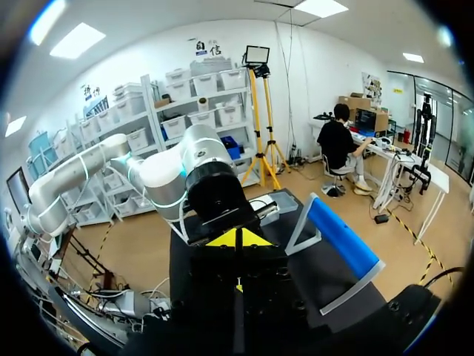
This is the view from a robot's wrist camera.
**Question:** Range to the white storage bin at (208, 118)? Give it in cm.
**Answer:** 159.5

